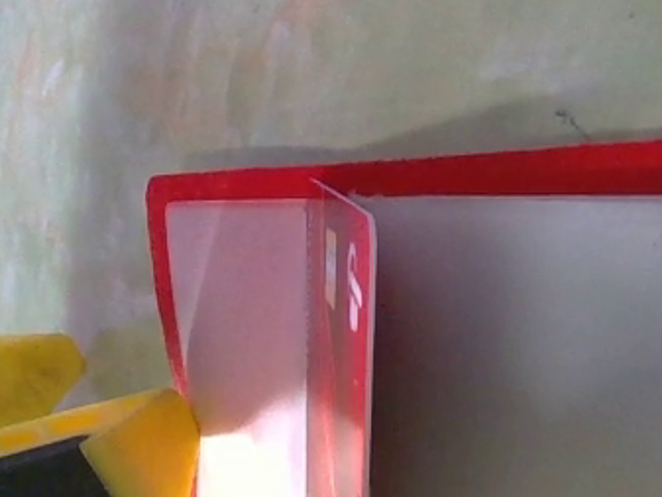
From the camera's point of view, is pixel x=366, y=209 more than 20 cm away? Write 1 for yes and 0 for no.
0

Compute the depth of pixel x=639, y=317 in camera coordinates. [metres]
Roughly 0.083 m.

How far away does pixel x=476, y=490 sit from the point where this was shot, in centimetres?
Roughly 10.4 cm.

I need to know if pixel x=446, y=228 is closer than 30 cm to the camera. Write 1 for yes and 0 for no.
1

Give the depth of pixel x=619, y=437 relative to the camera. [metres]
Roughly 0.085 m.

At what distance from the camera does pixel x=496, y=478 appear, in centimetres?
Roughly 10.1 cm.

